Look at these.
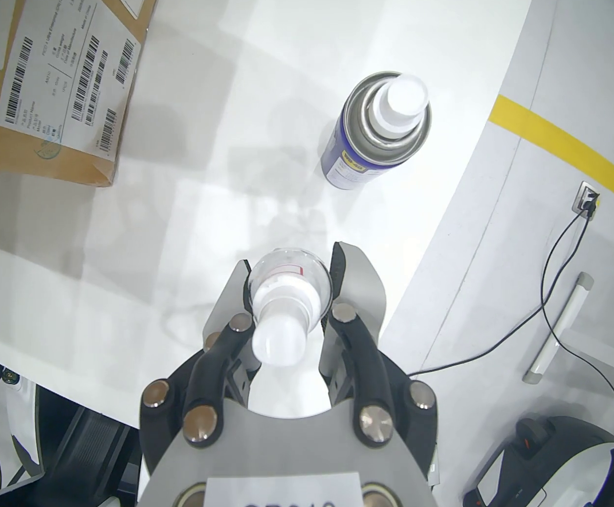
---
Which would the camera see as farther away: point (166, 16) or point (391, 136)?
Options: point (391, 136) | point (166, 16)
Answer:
point (166, 16)
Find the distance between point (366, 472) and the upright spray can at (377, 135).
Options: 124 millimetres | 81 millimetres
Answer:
124 millimetres
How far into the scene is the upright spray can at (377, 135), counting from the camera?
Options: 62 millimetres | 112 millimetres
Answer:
112 millimetres
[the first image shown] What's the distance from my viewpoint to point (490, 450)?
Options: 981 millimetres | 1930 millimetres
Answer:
981 millimetres
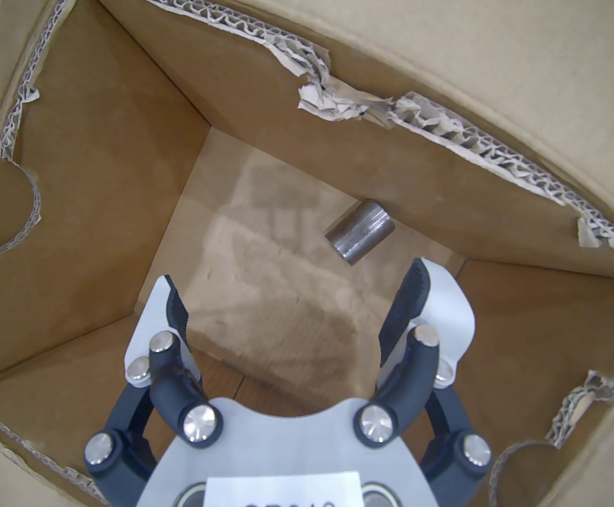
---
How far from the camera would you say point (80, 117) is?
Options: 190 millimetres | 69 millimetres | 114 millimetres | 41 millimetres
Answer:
114 millimetres
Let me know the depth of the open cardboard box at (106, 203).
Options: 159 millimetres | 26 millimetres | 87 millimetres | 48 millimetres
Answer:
159 millimetres
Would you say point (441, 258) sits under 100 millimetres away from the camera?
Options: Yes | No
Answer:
No
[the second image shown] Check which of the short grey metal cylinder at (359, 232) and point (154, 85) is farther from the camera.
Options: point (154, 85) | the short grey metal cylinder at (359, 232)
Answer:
the short grey metal cylinder at (359, 232)
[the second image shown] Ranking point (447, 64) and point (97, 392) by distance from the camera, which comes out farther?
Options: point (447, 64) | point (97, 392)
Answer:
point (97, 392)
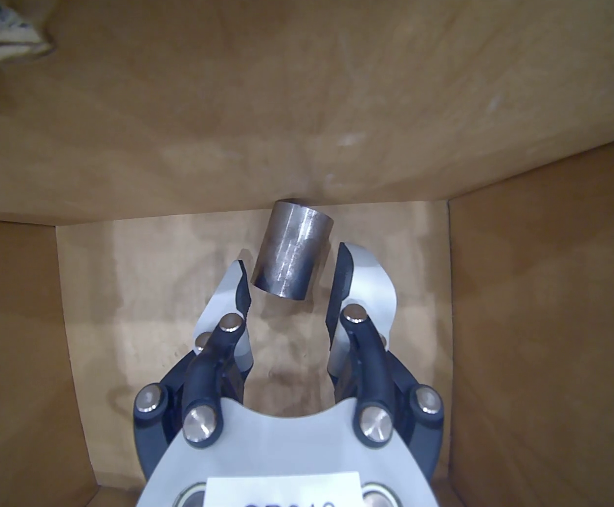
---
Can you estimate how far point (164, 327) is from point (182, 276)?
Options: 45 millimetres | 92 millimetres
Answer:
92 millimetres
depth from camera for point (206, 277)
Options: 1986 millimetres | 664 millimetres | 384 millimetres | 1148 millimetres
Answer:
384 millimetres
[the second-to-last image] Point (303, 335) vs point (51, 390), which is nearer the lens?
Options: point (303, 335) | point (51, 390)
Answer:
point (51, 390)
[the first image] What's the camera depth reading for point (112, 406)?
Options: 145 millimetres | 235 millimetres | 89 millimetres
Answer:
235 millimetres
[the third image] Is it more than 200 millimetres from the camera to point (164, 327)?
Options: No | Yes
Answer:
Yes
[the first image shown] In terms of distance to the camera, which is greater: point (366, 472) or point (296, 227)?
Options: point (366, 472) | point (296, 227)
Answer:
point (296, 227)
